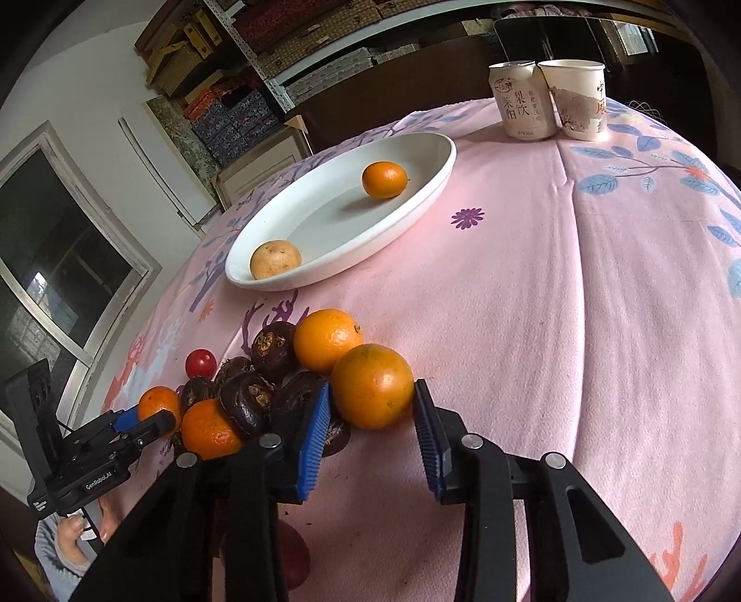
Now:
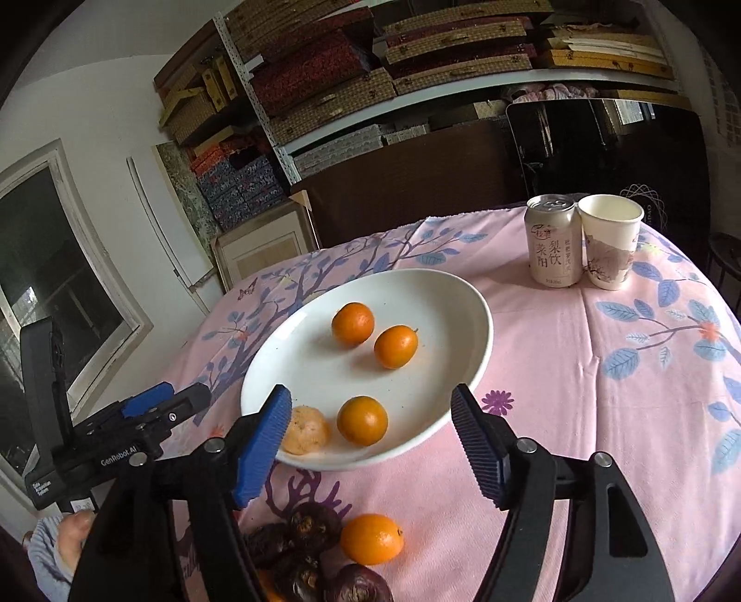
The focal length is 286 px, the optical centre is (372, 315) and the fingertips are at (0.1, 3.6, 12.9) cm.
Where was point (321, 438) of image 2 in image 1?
[291, 261]
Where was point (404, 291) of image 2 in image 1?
[383, 152]
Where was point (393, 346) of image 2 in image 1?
[379, 176]
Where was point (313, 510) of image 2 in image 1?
[276, 326]
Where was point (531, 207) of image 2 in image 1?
[493, 68]
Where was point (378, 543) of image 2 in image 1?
[331, 343]
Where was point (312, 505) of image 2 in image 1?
[276, 322]
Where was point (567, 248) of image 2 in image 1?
[532, 99]
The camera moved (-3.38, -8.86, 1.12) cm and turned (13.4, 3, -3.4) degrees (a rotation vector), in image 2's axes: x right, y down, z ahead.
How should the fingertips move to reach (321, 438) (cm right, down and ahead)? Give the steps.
Same point in image 1: (291, 261)
Lens distortion: too large to triangulate
Depth ≈ 20.1 cm
Right of the camera ≈ -3.9 cm
Down from the camera ≈ 9.4 cm
Offset = (right, down, depth) - fingertips = (-3.9, 9.4, 20.1) - (0.1, 3.6, 12.9) = (-4.0, 5.8, 7.2) cm
Between the fingers? no
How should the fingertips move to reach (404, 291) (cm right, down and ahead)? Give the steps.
Same point in image 1: (383, 152)
Lens distortion: too large to triangulate
Depth ≈ 33.6 cm
Right of the camera = (x - centre x) × depth / focal length = (404 - 372) × 33.6 / 286 = 3.8 cm
Down from the camera = (y - centre y) × depth / focal length = (291 - 315) × 33.6 / 286 = -2.8 cm
Offset = (right, down, depth) - fingertips = (3.8, -2.8, 33.6) - (0.1, 3.6, 12.9) = (3.7, -6.4, 20.7) cm
Between the fingers? no
